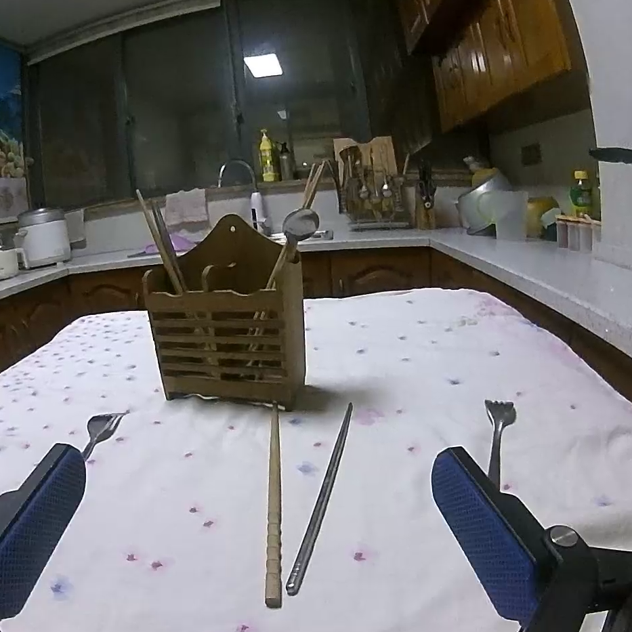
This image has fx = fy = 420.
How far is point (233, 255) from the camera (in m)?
0.440
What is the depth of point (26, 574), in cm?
6.8
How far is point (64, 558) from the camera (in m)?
0.214
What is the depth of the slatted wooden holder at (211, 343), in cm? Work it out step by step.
Real span ≈ 18.9 cm
Edges: (220, 220), (227, 398)
Apparent span = √((227 - 220)² + (398 - 220)²) = 178 px
Depth = focal length · real span / apparent span = 420 · 18.9 / 178 = 44.6 cm
